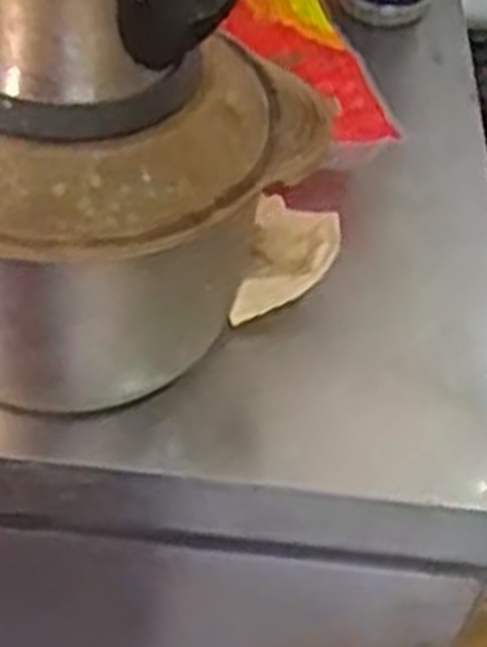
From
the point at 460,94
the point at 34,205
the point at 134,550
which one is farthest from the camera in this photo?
the point at 460,94

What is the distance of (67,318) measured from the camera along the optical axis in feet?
1.81

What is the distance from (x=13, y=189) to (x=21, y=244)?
25mm

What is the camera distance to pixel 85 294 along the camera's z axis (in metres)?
0.54

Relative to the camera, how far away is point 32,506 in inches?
25.07

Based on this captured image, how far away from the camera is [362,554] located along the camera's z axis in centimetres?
65.8

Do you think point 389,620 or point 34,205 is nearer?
point 34,205

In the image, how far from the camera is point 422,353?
2.285 feet

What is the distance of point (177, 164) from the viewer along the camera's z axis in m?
0.54

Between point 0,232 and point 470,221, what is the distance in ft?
1.19

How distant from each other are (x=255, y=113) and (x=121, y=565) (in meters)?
0.29

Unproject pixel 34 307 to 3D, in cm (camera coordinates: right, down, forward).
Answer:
(-9.8, -0.8, 54.8)

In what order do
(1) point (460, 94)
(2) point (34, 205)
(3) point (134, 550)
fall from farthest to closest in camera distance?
(1) point (460, 94) → (3) point (134, 550) → (2) point (34, 205)

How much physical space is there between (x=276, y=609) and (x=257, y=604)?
0.51 inches

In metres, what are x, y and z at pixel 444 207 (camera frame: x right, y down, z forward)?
(0.130, -0.075, 0.784)

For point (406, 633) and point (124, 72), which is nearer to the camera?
point (124, 72)

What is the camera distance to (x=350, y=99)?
78.7 centimetres

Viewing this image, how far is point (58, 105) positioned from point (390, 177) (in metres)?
0.36

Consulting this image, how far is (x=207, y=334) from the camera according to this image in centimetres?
60.2

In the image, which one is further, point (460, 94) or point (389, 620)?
point (460, 94)

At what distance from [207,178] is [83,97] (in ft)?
0.22

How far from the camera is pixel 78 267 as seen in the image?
1.709ft

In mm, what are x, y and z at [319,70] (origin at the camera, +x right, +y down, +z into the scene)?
(48, -164, 774)
